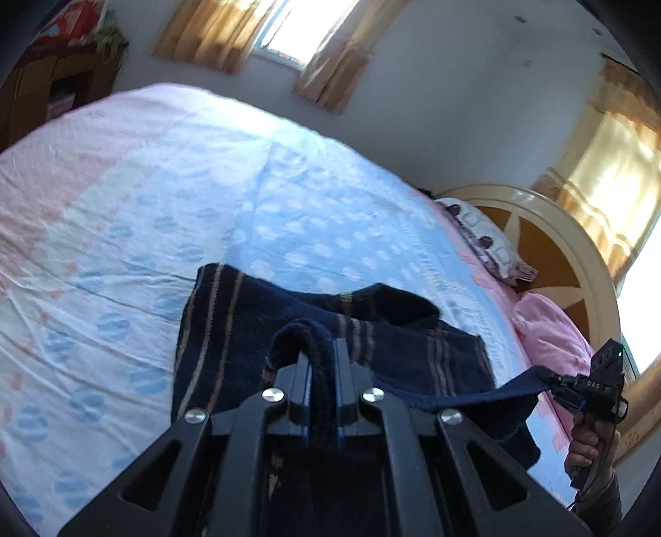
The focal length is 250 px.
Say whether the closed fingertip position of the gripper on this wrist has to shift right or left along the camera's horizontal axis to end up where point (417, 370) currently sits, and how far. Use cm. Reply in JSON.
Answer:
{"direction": "right", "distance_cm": 11.1}

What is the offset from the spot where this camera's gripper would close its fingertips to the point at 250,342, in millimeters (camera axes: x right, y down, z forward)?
(-57, 13, 59)

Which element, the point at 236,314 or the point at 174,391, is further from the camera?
the point at 236,314

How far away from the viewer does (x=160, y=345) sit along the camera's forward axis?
16.5 centimetres

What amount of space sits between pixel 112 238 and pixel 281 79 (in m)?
1.811

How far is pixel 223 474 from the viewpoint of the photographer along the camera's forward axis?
0.139ft

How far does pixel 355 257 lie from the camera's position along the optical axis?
405mm

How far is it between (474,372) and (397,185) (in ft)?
3.028

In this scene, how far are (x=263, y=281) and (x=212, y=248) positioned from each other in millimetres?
84

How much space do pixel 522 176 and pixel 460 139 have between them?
2.469ft

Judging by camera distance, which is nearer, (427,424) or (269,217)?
(427,424)

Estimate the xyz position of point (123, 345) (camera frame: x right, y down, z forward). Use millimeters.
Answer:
(-155, 50, 146)

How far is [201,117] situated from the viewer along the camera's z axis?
510mm

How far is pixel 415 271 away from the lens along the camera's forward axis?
0.501 meters

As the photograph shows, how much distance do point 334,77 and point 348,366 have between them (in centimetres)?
191.1

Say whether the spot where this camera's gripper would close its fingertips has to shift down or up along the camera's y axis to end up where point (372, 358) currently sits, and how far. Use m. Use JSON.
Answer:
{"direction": "down", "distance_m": 0.044}

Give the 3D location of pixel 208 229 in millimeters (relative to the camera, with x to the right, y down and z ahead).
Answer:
(-138, -63, 276)

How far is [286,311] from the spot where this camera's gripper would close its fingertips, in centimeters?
9.4

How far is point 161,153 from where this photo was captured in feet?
1.083

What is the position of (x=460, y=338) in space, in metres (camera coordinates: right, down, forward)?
(0.217, 0.090, 0.351)

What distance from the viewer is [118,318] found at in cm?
15.5

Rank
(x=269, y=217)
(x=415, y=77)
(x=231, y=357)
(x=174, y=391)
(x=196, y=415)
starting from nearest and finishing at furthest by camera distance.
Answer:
1. (x=196, y=415)
2. (x=174, y=391)
3. (x=231, y=357)
4. (x=269, y=217)
5. (x=415, y=77)

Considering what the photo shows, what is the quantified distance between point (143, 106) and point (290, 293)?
69.2 cm

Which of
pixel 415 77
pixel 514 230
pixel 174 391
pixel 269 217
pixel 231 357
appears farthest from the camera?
pixel 415 77

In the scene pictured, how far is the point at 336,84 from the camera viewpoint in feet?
4.506

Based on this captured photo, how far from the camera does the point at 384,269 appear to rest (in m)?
0.429
